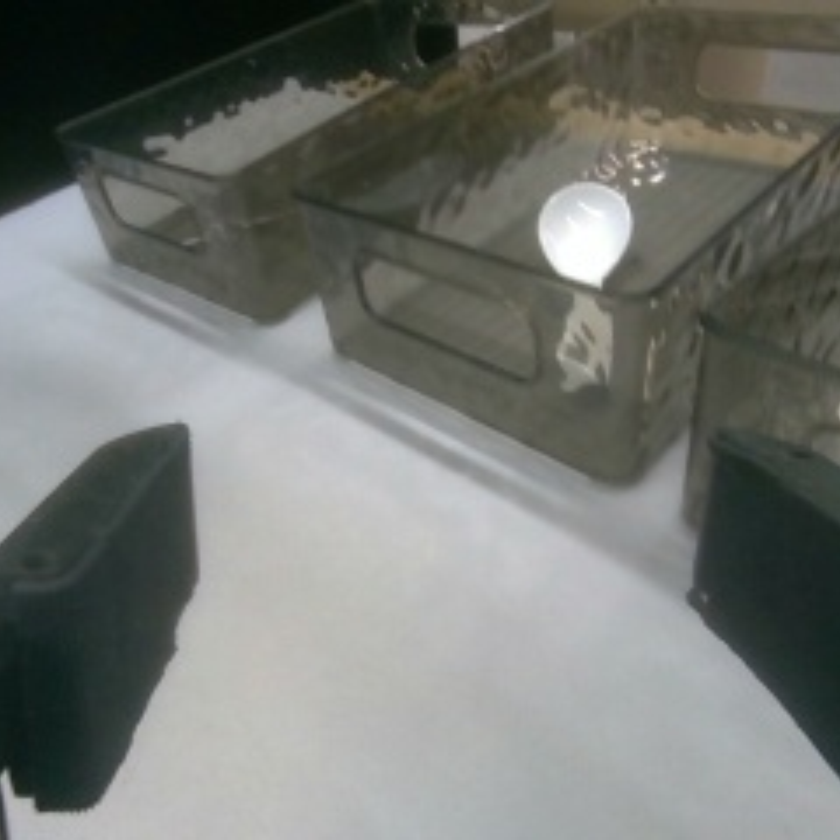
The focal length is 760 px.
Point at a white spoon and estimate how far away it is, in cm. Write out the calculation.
Position in the image: (586, 222)
Edge pixels: (540, 234), (631, 234)
Span in the image = 631 - 540 = 91 px
Real span: about 4.1 cm
Distance = focal length * real span / span in the image = 760 * 4.1 / 91 = 34.2 cm
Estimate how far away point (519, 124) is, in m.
0.377
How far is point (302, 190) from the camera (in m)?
0.297
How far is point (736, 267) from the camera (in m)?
0.242
